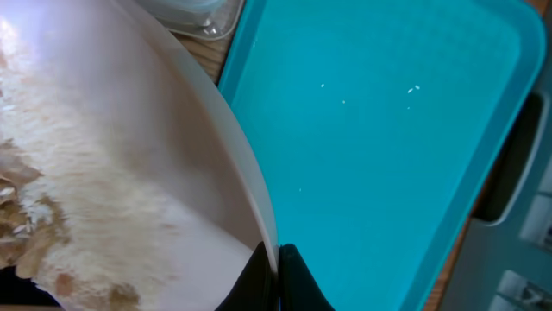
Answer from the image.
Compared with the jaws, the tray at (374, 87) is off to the right.
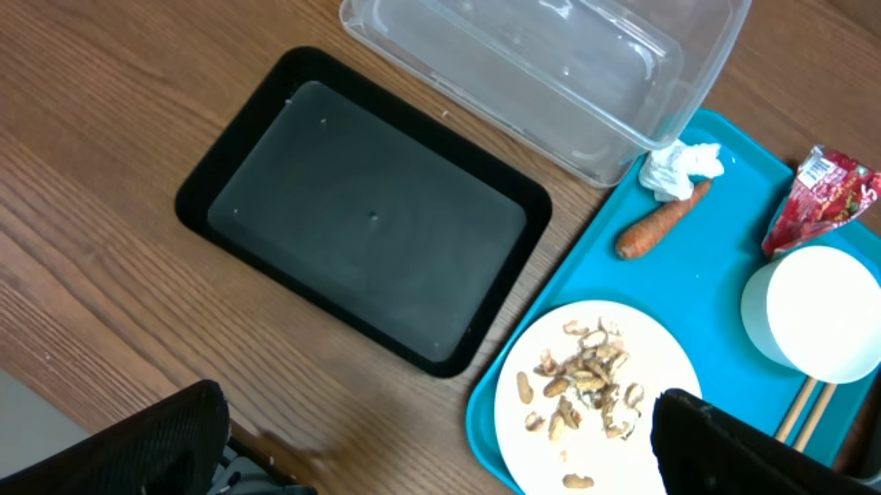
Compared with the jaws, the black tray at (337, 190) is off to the left.
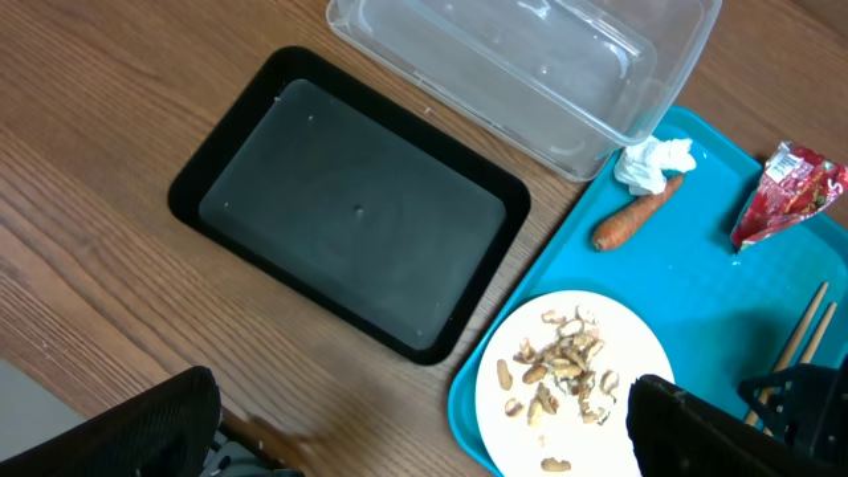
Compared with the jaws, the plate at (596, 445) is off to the right.
